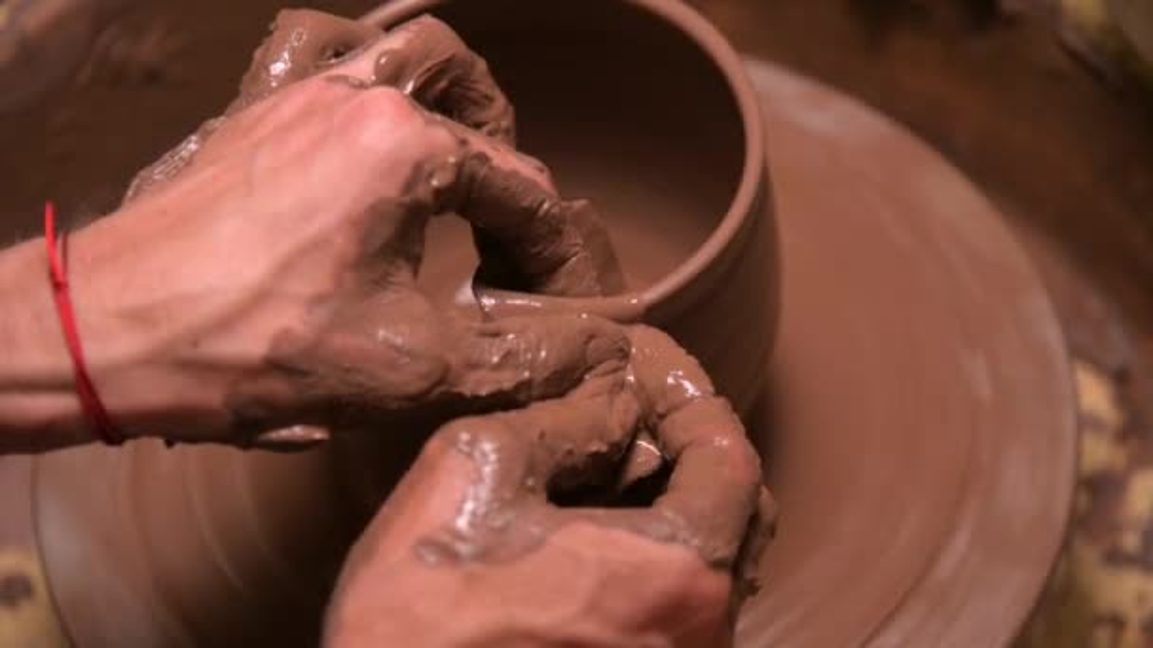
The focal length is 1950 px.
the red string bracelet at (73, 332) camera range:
49.4 centimeters
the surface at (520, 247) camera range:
56.0 centimeters
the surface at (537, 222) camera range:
55.1 centimeters
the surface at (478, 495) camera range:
47.9 centimeters
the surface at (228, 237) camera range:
49.5 centimeters
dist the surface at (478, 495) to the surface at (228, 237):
9.2 centimeters
